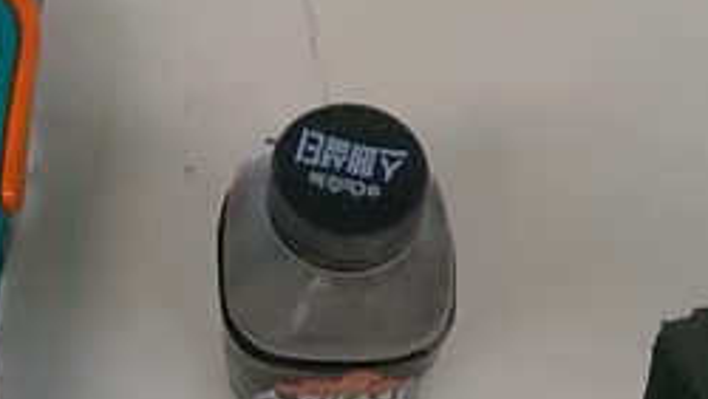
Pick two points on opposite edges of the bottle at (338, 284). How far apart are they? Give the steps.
Actual span ≈ 6.4 cm
Endpoints: (219, 284), (454, 284)
Span in pixels = 454 - 219 = 235 px
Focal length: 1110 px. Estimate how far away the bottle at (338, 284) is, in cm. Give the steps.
Depth = focal length * actual span / span in pixels = 1110 * 6.4 / 235 = 30.2 cm
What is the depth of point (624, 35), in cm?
49.8
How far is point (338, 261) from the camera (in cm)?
27.1
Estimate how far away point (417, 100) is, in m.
0.479
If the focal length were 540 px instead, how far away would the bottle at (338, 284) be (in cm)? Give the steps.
Depth = focal length * actual span / span in pixels = 540 * 6.4 / 235 = 14.7 cm
